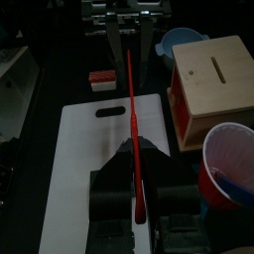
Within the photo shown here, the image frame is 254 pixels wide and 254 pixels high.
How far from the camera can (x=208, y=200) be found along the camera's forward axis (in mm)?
276

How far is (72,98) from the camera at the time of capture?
46.0 centimetres

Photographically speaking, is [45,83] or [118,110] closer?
[118,110]

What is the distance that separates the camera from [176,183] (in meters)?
0.076

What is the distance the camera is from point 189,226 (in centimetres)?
6.9

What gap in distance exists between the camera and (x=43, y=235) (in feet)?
1.001

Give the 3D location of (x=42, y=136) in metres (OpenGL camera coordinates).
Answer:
(-0.229, -0.018, -0.410)

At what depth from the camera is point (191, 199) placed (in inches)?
2.81

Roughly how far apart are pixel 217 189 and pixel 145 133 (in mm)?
197

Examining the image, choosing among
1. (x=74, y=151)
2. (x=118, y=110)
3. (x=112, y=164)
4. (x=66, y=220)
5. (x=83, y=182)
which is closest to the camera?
(x=112, y=164)

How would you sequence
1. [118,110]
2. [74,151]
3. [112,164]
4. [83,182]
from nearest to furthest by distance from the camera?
1. [112,164]
2. [83,182]
3. [74,151]
4. [118,110]

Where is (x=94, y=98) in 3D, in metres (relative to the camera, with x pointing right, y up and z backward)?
(-0.097, 0.063, -0.453)

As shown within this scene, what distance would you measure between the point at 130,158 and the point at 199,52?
0.320 meters

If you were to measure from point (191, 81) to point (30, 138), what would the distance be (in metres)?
0.409

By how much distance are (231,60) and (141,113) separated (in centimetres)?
21.9

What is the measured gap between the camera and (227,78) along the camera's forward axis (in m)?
0.302

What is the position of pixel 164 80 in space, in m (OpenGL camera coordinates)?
(0.108, 0.104, -0.462)

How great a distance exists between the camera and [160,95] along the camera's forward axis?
1.439ft

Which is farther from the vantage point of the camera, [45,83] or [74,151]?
[45,83]

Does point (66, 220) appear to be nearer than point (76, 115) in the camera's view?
Yes

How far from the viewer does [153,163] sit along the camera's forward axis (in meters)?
0.093

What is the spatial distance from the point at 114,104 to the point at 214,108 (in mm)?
251
